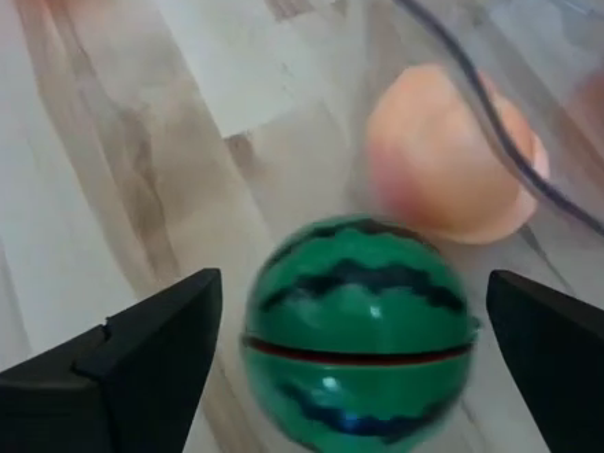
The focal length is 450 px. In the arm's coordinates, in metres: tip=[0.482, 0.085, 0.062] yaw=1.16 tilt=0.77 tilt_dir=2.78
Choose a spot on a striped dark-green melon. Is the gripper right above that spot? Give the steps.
Striped dark-green melon: pixel (353, 330)
Where the gripper would land: (357, 287)
Gap right in the image ≈ -0.002 m
Gap up in the image ≈ -0.012 m
Image right, in the arm's axes = (cos(yaw), sin(yaw)) = (cos(1.16), sin(1.16)) = (0.399, 0.917)
Image up, in the arm's axes = (-sin(yaw), cos(yaw)) = (-0.917, 0.399)
Move = gap right * image right + gap up * image up = -0.002 * (0.399, 0.917) + (-0.012) * (-0.917, 0.399) = (0.010, -0.007) m
Target = tip + move = (0.482, 0.085) + (0.010, -0.007) = (0.492, 0.078) m
Distance to move = sqrt(0.010^2 + (-0.007)^2) = 0.012 m
Lined up (within 0.02 m)? 0.012 < 0.02, so yes
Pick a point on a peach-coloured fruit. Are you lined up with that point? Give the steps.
Peach-coloured fruit: pixel (450, 151)
Where the gripper would land: (357, 287)
Gap right in the image ≈ 0.028 m
Gap up in the image ≈ 0.041 m
Image right, in the arm's axes = (cos(yaw), sin(yaw)) = (cos(1.16), sin(1.16)) = (0.399, 0.917)
Image up, in the arm's axes = (-sin(yaw), cos(yaw)) = (-0.917, 0.399)
Move = gap right * image right + gap up * image up = 0.028 * (0.399, 0.917) + 0.041 * (-0.917, 0.399) = (-0.026, 0.042) m
Target = tip + move = (0.482, 0.085) + (-0.026, 0.042) = (0.456, 0.127) m
Distance to move = sqrt((-0.026)^2 + 0.042^2) = 0.049 m
Lined up (within 0.02 m)? 0.049 >= 0.02, so no
